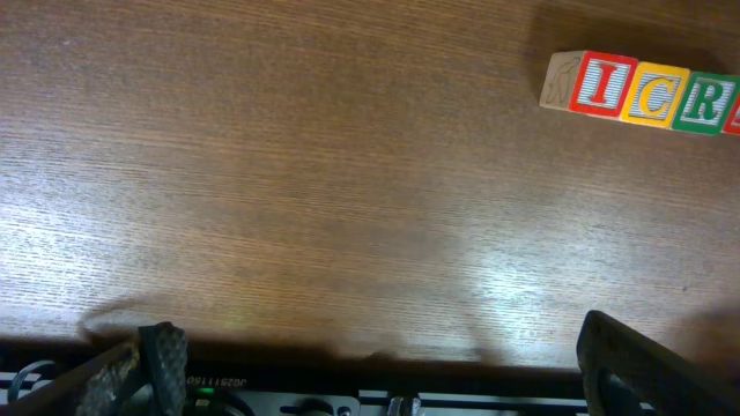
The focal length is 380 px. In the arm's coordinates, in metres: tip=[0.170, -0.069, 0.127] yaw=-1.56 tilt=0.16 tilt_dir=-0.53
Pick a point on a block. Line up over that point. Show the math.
Block: pixel (661, 80)
Where the gripper would land: (349, 191)
Gap right in the image ≈ 0.159 m
Gap up in the image ≈ 0.067 m
Image right, in the arm's axes = (cos(yaw), sin(yaw)) = (cos(-1.56), sin(-1.56)) = (0.011, -1.000)
Image up, in the arm's axes = (-sin(yaw), cos(yaw)) = (1.000, 0.011)
Move = gap right · image right + gap up · image up = 0.159 · (0.011, -1.000) + 0.067 · (1.000, 0.011) = (0.069, -0.158) m
Goal = tip + move = (0.170, -0.069) + (0.069, -0.158) = (0.239, -0.227) m
Distance to move = √(0.069² + (-0.158)²) = 0.172 m
Lined up to begin with (within 0.02 m)? 0.172 ≥ 0.02, so no
